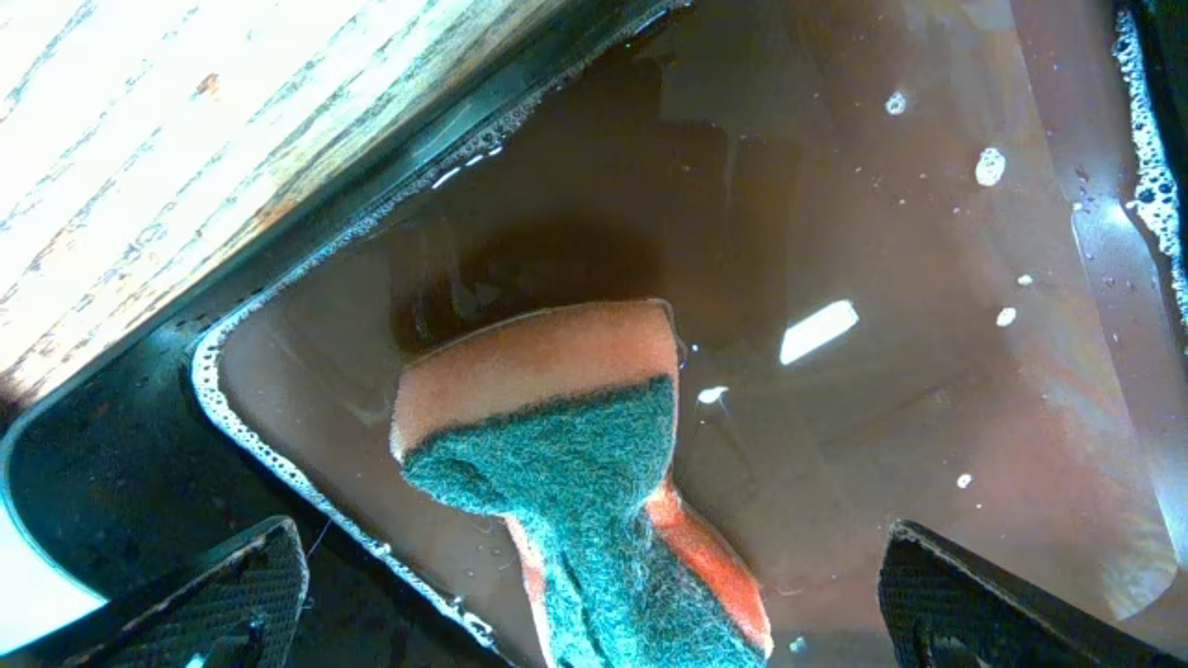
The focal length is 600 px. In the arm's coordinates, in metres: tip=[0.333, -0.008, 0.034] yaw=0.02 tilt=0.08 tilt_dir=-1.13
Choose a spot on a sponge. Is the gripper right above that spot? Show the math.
Sponge: pixel (533, 423)
Going straight down, the gripper lands at: (585, 492)
Gap right in the picture ≈ -0.008 m
Gap up in the picture ≈ 0.015 m
Picture right, in the arm's axes = (cos(yaw), sin(yaw)) = (cos(0.02), sin(0.02)) = (1.000, 0.020)
Picture up, in the arm's axes = (-sin(yaw), cos(yaw)) = (-0.020, 1.000)
Move = gap right × picture right + gap up × picture up = -0.008 × (1.000, 0.020) + 0.015 × (-0.020, 1.000) = (-0.008, 0.015) m
Target = tip + move = (0.333, -0.008) + (-0.008, 0.015) = (0.325, 0.007) m
Length of the move = √((-0.008)² + 0.015²) = 0.017 m
Lined up (within 0.02 m)? 0.017 < 0.02, so yes
